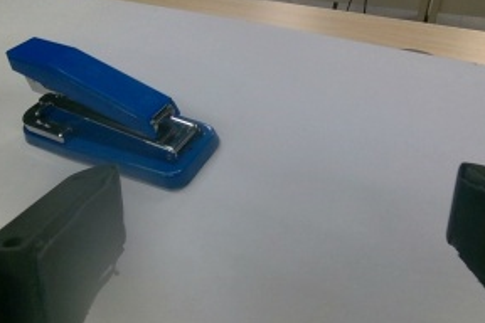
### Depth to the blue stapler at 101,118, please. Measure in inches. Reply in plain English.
The scene depth at the blue stapler at 101,118 is 8.7 inches.

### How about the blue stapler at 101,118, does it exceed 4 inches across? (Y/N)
N.

